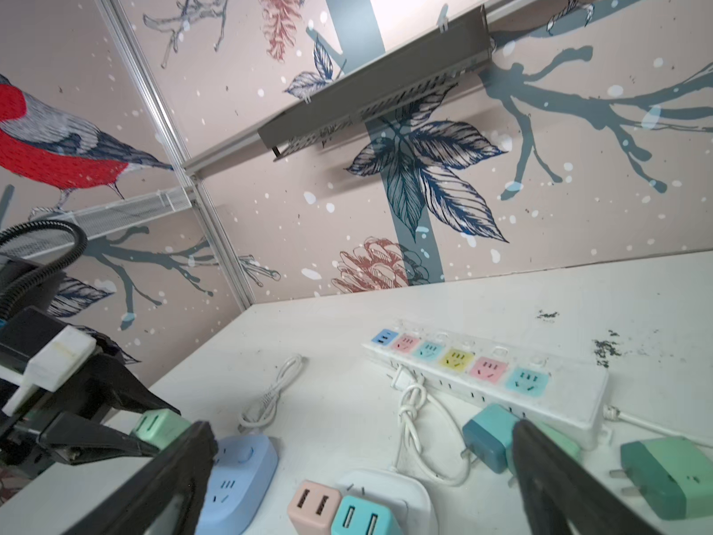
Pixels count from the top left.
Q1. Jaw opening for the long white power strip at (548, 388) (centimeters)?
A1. approximately 7.9 cm

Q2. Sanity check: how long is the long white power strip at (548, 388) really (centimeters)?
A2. approximately 28.2 cm

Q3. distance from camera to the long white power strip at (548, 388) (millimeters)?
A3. approximately 296 mm

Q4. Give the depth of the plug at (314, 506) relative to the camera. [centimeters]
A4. approximately 22.0 cm

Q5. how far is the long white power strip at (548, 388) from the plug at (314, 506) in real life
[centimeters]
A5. approximately 23.8 cm

